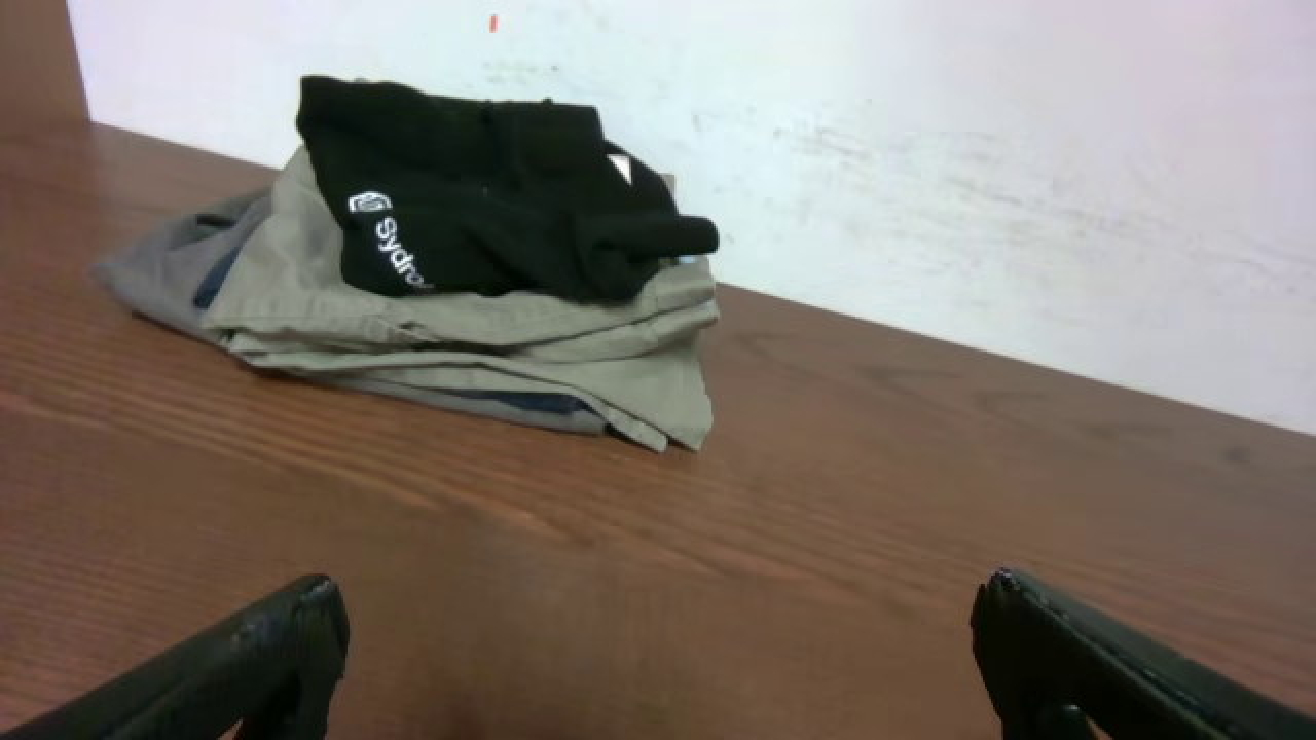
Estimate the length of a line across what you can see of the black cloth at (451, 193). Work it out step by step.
Physical size ≈ 20.2 cm
Opposite edges: (318, 182), (676, 214)
Apparent size = √((676 - 318)² + (214 - 182)²) = 359 px
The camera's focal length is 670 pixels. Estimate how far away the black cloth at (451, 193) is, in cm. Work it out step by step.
Distance = focal length × physical size / apparent size = 670 × 20.2 / 359 = 37.7 cm
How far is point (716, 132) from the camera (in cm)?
54.8
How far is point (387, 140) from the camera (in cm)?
39.8
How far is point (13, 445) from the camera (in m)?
0.295
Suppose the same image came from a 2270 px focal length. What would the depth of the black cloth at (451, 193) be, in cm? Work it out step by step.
Distance = focal length × physical size / apparent size = 2270 × 20.2 / 359 = 127.7 cm
